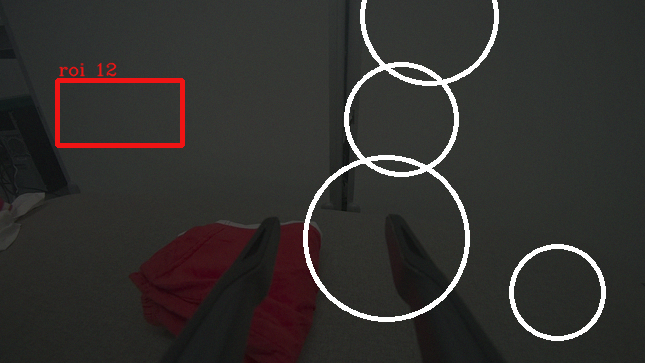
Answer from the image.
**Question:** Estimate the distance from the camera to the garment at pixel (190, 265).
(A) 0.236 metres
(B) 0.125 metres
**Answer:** A

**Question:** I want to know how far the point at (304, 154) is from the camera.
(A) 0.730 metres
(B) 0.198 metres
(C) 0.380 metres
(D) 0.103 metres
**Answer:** A

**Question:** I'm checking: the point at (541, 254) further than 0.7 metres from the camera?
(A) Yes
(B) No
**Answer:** B

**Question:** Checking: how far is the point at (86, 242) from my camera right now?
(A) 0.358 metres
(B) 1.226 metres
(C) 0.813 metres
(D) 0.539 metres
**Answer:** A

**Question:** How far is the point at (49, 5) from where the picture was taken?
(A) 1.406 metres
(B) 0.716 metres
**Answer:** B

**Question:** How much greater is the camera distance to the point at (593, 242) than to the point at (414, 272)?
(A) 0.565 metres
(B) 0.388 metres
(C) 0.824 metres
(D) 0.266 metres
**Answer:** A

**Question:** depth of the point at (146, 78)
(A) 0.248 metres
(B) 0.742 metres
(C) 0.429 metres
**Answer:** B

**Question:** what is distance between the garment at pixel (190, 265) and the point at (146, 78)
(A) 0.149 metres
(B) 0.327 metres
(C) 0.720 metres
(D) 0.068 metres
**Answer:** C

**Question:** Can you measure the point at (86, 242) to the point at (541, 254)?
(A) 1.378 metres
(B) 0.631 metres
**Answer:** B

